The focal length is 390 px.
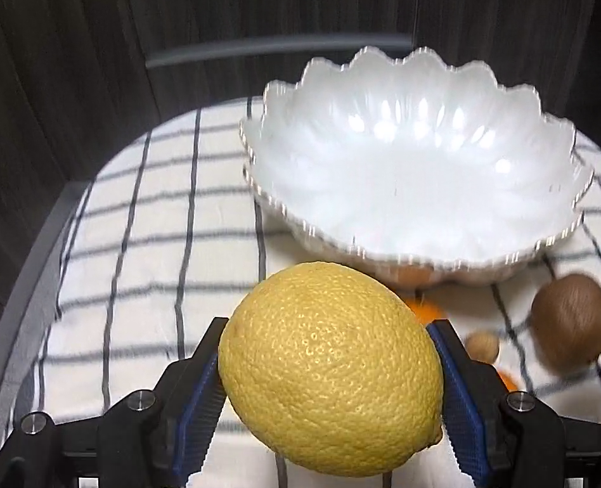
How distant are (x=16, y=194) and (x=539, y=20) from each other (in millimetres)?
1326

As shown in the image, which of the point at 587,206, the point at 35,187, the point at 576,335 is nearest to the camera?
the point at 576,335

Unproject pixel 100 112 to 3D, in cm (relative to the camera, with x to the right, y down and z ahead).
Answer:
(-51.5, -32.5, 85.9)

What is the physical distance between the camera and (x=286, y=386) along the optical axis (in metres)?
0.081

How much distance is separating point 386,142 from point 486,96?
120 millimetres

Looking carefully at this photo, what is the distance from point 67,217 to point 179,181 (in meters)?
0.918

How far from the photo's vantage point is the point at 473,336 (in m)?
0.227

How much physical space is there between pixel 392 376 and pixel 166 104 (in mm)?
915

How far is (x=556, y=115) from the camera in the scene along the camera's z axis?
79.9 cm

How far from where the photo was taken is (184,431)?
70 mm

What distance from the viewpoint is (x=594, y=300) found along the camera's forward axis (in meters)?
0.195

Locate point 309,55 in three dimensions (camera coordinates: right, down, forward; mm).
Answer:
(14, -395, 752)

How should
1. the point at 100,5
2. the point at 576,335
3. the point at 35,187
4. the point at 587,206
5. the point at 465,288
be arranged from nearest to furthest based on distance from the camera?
1. the point at 576,335
2. the point at 465,288
3. the point at 587,206
4. the point at 100,5
5. the point at 35,187

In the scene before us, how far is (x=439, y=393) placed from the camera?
8.6 centimetres

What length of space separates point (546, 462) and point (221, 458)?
0.198 meters

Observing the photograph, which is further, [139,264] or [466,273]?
[139,264]

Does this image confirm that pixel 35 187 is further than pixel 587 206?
Yes

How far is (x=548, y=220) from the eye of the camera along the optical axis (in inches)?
10.11

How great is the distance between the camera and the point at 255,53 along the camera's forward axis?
752 millimetres

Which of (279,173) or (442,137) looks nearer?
(279,173)

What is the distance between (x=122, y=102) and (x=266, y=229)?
0.740 m

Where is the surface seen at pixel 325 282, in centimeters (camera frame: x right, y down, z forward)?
(0.6, 1.0, 9.5)

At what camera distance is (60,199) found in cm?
101.6
